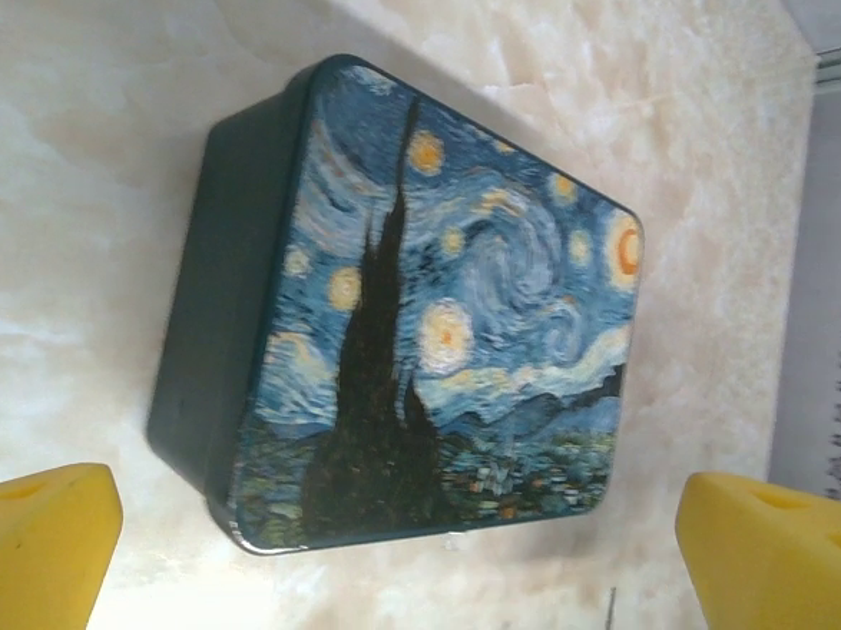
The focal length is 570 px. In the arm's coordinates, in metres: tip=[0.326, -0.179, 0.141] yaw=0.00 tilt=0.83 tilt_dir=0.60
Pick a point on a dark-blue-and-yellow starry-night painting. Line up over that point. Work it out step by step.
Dark-blue-and-yellow starry-night painting: pixel (437, 387)
Where the gripper would land: (243, 428)
Error right in the image ≈ 0.061 m
Error up in the image ≈ 0.004 m
Image right, in the arm's axes = (cos(yaw), sin(yaw)) = (cos(0.00), sin(0.00)) = (1.000, 0.000)
Image up, in the arm's axes = (-sin(yaw), cos(yaw)) = (0.000, 1.000)
Move = error right × image right + error up × image up = 0.061 × (1.000, 0.000) + 0.004 × (0.000, 1.000) = (0.061, 0.004) m
Goal = tip + move = (0.326, -0.179) + (0.061, 0.004) = (0.387, -0.175) m
Length of the move = √(0.061² + 0.004²) = 0.061 m
Already lined up (within 0.02 m)? 0.061 ≥ 0.02, so no
